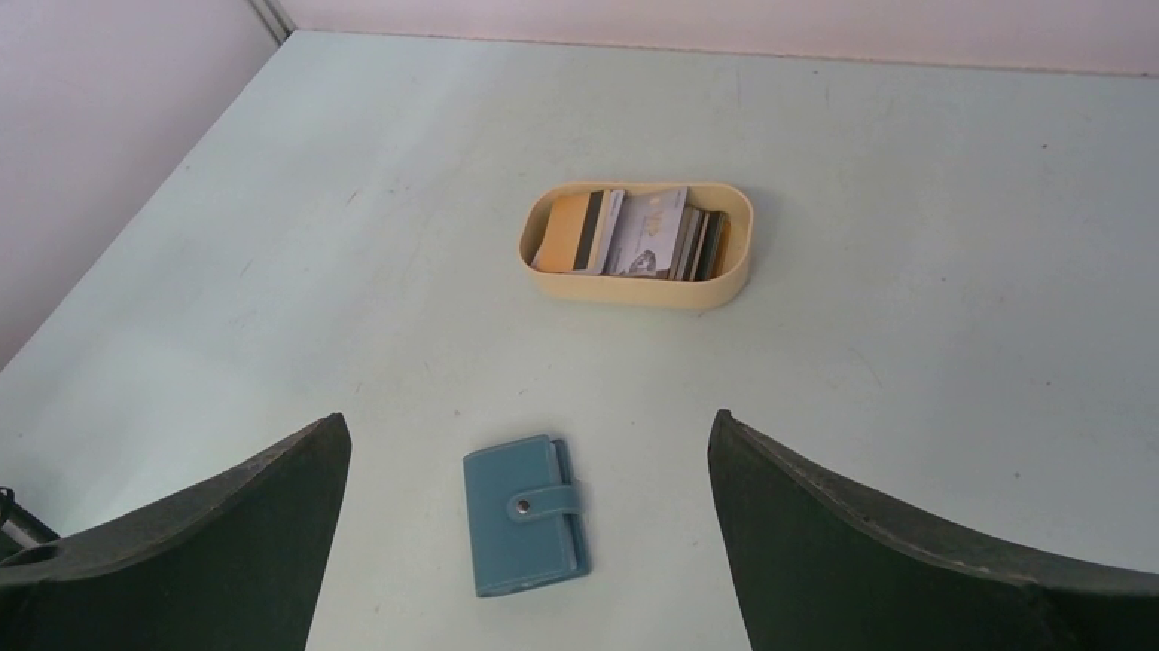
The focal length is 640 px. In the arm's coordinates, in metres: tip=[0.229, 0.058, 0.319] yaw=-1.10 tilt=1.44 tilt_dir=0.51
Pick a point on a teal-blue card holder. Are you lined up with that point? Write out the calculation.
Teal-blue card holder: pixel (530, 553)
Where the gripper would land, going straight down: (671, 626)
Gap right in the image: about -0.087 m
Gap up in the image: about 0.047 m
Image right, in the arm's axes = (cos(yaw), sin(yaw)) = (cos(-1.10), sin(-1.10)) = (0.454, -0.891)
Image up, in the arm's axes = (-sin(yaw), cos(yaw)) = (0.891, 0.454)
Move = gap right * image right + gap up * image up = -0.087 * (0.454, -0.891) + 0.047 * (0.891, 0.454) = (0.002, 0.099) m
Goal = tip + move = (0.229, 0.058) + (0.002, 0.099) = (0.231, 0.157) m
Distance to move = sqrt(0.002^2 + 0.099^2) = 0.099 m
Lined up (within 0.02 m)? 0.099 >= 0.02, so no
